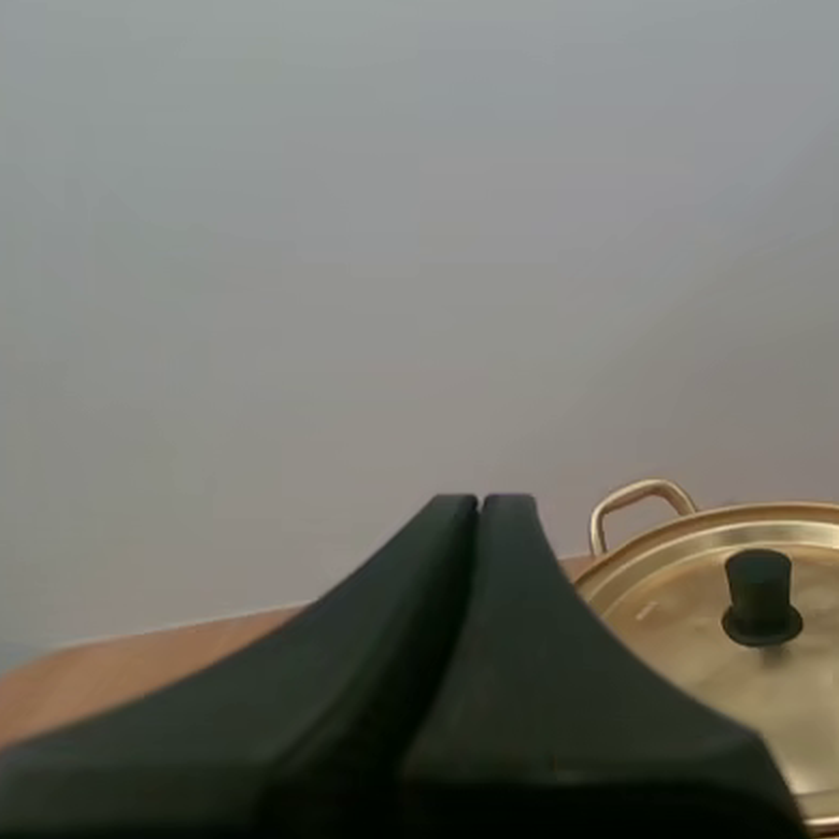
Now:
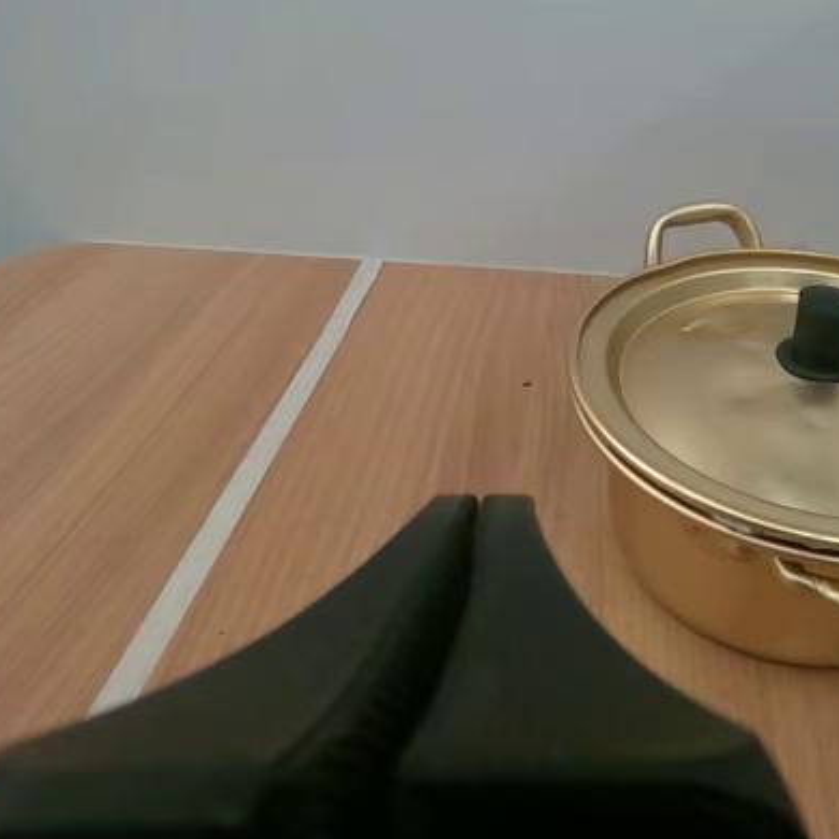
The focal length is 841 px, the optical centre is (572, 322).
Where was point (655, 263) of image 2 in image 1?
[600, 553]
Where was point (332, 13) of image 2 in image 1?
[266, 384]
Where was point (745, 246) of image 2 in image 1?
[680, 514]
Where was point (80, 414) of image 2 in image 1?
out of view
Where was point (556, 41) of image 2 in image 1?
[471, 361]
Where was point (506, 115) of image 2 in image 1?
[442, 434]
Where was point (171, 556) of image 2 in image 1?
out of view
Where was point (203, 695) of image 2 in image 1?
on the gripper
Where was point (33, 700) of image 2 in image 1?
out of view
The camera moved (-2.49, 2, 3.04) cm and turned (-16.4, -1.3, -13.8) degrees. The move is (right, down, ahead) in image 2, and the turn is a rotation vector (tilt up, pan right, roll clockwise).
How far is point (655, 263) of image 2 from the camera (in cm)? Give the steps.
Same point in image 1: (600, 553)
Lens distortion: small
Corrected for the turn = (600, 553) rotated by (16.4, 1.3, 13.8) degrees = (592, 311)
Parallax in x = 592 − 655 = -63 px
Pixels from centre = 592 − 572 = 20 px
Depth = (focal length × move right − pixels from centre × move ahead) / parallax = (841 × (-2.49) − 20 × 3.04) / (-63) = (-2094.09 − 60.8) / (-63) = -2154.89 / (-63) = 34.2 cm
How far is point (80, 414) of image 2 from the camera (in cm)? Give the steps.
Same point in image 1: out of view, so can't triangulate
Depth by eye ≈ 36.3 cm
